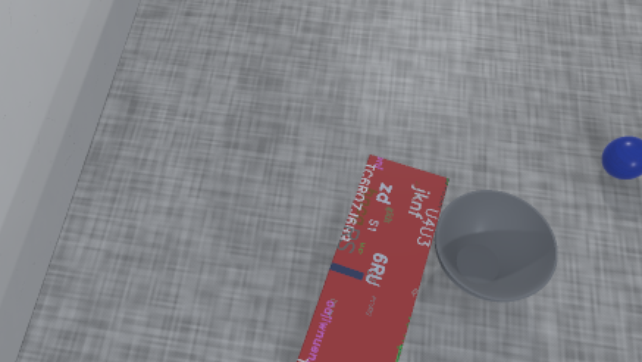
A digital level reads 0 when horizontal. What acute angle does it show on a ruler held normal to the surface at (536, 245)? 26 degrees
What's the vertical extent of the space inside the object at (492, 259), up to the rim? 5 cm
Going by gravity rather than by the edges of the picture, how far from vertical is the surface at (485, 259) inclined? 90 degrees
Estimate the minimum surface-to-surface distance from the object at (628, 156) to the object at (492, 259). 12 cm
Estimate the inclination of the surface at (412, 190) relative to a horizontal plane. 0 degrees
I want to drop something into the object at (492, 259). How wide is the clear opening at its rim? 10 cm
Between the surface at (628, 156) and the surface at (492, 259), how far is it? 16 cm
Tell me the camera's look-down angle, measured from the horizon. 60 degrees
